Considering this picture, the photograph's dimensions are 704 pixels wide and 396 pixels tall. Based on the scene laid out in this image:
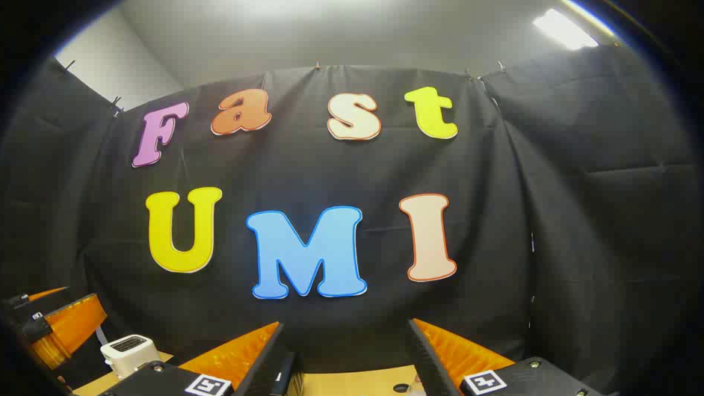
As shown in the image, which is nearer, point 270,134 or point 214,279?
point 214,279

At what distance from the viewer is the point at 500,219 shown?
0.732 m

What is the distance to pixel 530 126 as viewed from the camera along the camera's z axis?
724 mm

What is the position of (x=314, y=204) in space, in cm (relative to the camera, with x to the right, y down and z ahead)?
(-11.2, 2.1, 70.6)

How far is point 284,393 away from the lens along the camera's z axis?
1.017 ft

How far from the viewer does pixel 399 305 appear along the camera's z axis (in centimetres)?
64.6

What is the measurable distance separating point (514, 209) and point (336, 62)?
1.177 meters

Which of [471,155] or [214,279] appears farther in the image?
[471,155]

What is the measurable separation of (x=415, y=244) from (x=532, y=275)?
1.684 feet

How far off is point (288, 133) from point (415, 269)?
25.45 inches

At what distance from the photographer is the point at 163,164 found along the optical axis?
66.1 cm

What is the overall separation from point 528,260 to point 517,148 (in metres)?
0.496

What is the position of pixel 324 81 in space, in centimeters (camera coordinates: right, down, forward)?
(-10.4, -54.9, 87.9)

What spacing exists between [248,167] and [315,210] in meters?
0.273

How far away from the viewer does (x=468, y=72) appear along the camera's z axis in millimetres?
1088

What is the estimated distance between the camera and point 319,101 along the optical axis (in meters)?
0.832

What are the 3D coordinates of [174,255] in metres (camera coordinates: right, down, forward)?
(-0.576, 0.191, 0.599)

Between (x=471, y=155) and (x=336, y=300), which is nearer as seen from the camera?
(x=336, y=300)

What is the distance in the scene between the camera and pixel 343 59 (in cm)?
113.7

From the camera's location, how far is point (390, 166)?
761mm

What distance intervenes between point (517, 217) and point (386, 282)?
55.9cm
